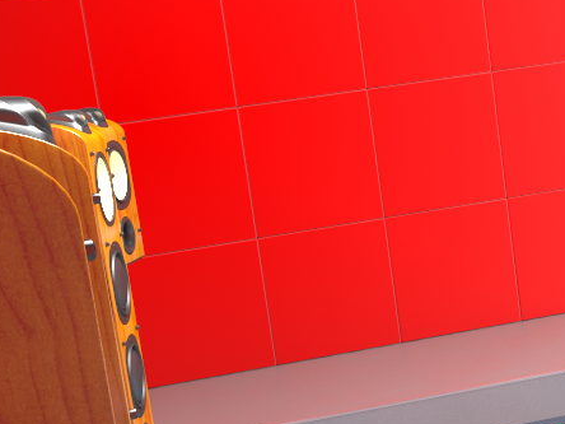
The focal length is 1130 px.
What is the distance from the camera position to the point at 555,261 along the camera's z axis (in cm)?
447

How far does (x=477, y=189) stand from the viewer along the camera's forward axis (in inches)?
173

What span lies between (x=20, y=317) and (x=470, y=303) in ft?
13.4

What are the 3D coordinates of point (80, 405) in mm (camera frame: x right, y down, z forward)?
(-82, 79, 467)

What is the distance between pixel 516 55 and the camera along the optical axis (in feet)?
14.4

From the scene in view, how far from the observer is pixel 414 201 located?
4368 millimetres

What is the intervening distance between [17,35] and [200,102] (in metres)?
0.69

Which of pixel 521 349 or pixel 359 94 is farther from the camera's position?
pixel 359 94

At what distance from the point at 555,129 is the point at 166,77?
1.53m

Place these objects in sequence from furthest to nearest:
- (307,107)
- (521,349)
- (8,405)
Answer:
1. (307,107)
2. (521,349)
3. (8,405)

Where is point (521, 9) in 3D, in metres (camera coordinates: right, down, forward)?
(0.93, -0.79, 4.36)

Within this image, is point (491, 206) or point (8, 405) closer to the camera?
point (8, 405)

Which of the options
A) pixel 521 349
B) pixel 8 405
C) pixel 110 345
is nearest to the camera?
pixel 8 405

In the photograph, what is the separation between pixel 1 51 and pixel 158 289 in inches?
40.4

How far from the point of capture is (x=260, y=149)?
4278 mm

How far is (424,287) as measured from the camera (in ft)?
14.4

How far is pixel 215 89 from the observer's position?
4239 mm

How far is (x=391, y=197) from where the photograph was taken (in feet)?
14.3

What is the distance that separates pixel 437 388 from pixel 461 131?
45.1 inches

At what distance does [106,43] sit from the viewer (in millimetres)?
4174

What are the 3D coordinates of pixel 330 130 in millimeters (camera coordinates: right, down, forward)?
(183, -309, 4305)

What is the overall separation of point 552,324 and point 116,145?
2090 mm
